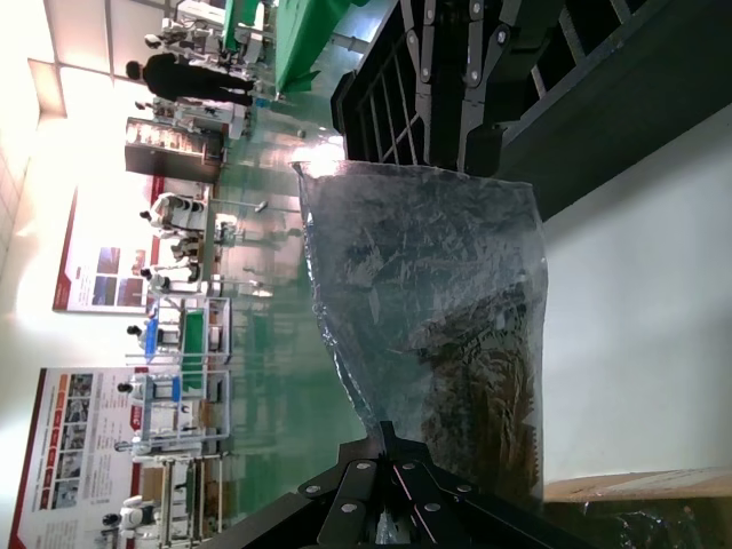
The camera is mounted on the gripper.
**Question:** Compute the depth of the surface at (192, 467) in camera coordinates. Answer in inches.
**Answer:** That's 220 in.

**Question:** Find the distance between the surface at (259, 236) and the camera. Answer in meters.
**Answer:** Estimated at 5.22 m.

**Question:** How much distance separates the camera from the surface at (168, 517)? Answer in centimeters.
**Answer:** It's about 544 cm away.

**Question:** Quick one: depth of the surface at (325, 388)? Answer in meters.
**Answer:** About 3.17 m from the camera.

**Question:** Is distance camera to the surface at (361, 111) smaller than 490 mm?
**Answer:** No

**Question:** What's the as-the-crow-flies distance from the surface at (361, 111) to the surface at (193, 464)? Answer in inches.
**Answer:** It comes to 235 in.

